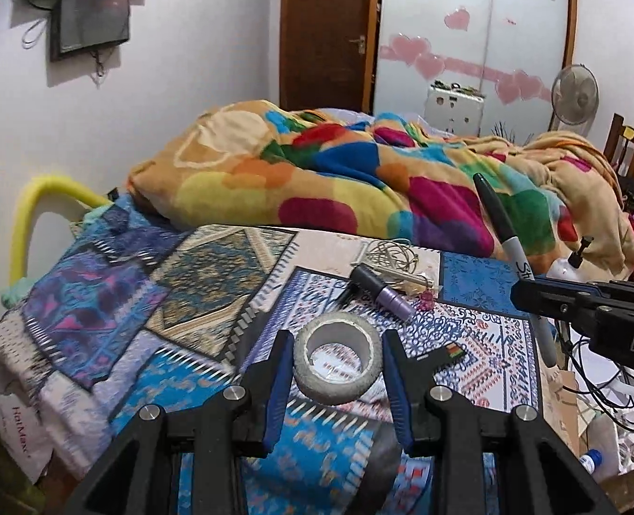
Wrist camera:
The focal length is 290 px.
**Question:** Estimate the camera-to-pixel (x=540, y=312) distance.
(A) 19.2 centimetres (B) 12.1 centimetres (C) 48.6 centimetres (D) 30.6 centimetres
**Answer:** B

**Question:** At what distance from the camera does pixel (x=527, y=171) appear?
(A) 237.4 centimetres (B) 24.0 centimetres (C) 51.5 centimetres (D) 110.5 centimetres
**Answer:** C

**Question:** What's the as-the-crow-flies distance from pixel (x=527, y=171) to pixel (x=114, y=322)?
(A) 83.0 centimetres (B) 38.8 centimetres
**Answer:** A

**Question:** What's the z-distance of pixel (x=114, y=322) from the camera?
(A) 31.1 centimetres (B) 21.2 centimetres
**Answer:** A

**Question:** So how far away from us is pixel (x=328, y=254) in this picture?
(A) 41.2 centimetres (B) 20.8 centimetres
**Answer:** A

